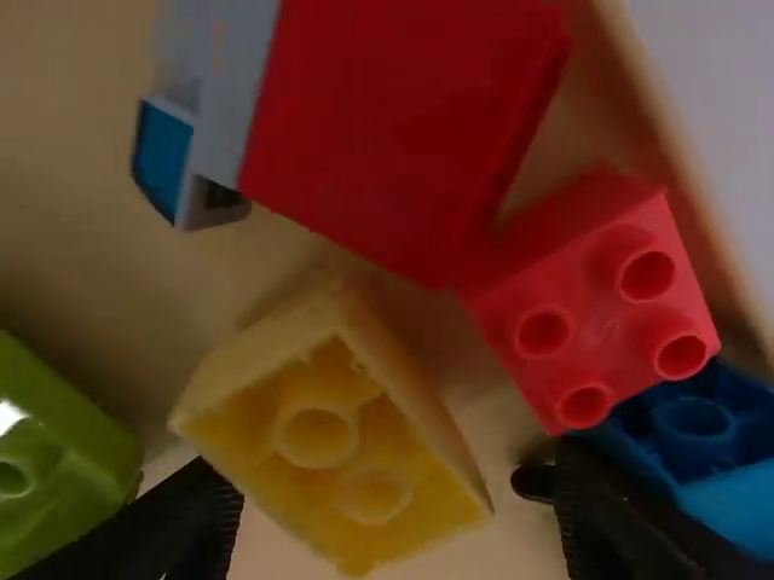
Horizontal alignment with the green block at column 48, row 458 requires moving which way, left or right?
left
Find the offset of the red block at column 593, row 302 from the fingertip point, expressed in the gripper frame.
right by 30 mm, up by 40 mm, back by 5 mm
